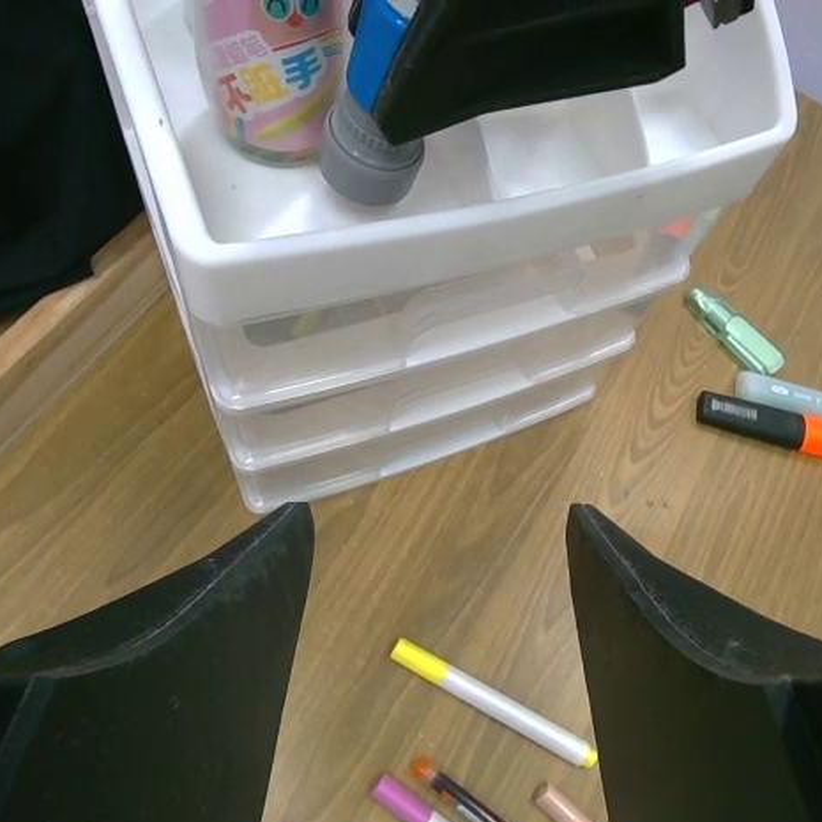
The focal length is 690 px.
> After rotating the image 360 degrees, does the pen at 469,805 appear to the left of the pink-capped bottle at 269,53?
no
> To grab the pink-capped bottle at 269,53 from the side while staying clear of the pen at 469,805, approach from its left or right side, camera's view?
left
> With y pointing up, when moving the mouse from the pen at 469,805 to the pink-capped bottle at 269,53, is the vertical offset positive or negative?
positive
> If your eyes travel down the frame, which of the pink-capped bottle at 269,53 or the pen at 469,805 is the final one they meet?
the pen
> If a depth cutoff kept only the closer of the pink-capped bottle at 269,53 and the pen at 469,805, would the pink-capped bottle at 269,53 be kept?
yes
